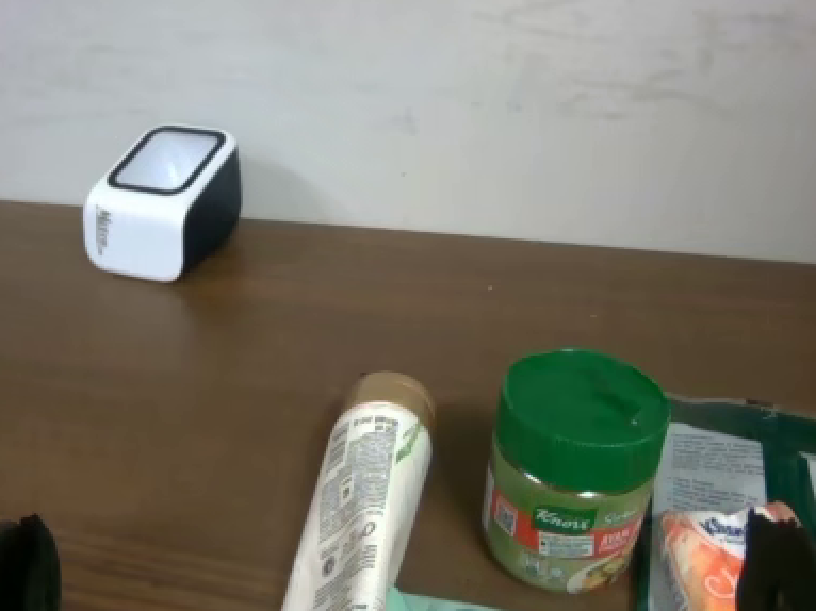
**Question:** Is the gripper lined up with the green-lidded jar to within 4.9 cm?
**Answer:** Nope

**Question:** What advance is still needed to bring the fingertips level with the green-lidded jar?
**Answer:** Approximately 14.9 cm

